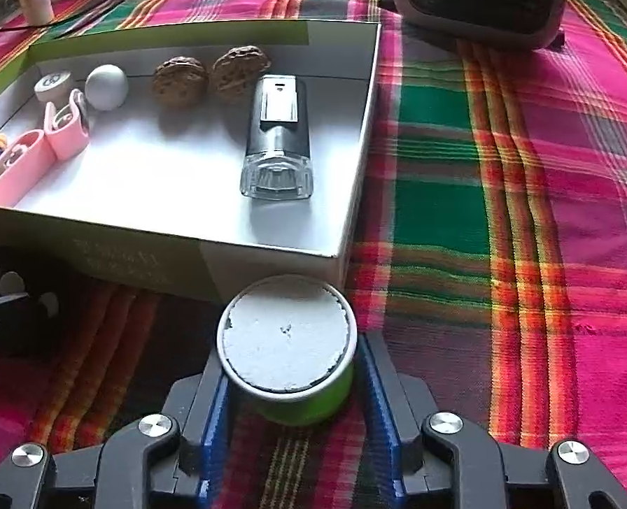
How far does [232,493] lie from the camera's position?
4.15 inches

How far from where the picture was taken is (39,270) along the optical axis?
0.135 m

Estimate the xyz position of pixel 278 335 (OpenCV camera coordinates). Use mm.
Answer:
(-8, 19, 102)

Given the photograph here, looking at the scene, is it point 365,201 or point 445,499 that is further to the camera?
point 365,201

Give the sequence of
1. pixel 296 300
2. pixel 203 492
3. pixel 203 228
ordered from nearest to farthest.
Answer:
1. pixel 203 492
2. pixel 296 300
3. pixel 203 228

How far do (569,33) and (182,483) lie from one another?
1.239 feet

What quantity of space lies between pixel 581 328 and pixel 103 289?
17.3 cm

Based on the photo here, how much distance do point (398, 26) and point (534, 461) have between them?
273 millimetres

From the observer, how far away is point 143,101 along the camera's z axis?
21.9cm

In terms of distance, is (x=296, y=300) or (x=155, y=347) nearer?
(x=296, y=300)

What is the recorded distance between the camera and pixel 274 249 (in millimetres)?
108

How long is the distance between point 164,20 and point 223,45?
0.446ft

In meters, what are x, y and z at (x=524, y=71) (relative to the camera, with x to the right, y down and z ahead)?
(0.132, -0.111, 0.226)

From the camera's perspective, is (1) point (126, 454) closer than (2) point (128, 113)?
Yes

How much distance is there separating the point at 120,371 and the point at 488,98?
21.4 centimetres

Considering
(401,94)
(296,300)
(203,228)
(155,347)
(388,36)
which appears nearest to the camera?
(296,300)

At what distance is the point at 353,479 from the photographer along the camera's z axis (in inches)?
4.22

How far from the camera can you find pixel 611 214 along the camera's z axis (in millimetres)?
156

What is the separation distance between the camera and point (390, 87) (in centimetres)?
21.5

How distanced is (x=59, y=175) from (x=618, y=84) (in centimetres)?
34.8

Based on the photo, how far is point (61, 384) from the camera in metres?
0.125

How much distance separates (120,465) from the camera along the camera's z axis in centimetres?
6.5

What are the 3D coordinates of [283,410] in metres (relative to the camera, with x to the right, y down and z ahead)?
(-0.007, 0.037, 0.098)
